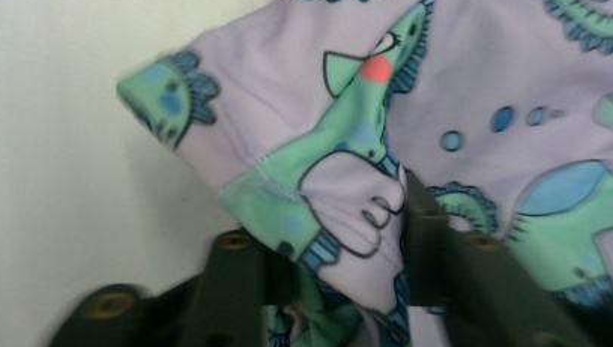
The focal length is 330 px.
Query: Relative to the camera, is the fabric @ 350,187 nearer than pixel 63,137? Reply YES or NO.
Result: YES
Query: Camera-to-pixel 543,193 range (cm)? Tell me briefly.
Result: About 9.8 centimetres from the camera.
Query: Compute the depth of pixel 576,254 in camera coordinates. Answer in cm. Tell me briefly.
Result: That's 9.2 centimetres.
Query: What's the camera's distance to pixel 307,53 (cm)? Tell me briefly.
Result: Looks like 7.8 centimetres.
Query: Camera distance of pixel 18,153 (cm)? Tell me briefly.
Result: I'd estimate 10.3 centimetres.
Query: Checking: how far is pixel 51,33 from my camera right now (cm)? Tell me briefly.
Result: I'd say 11.2 centimetres.
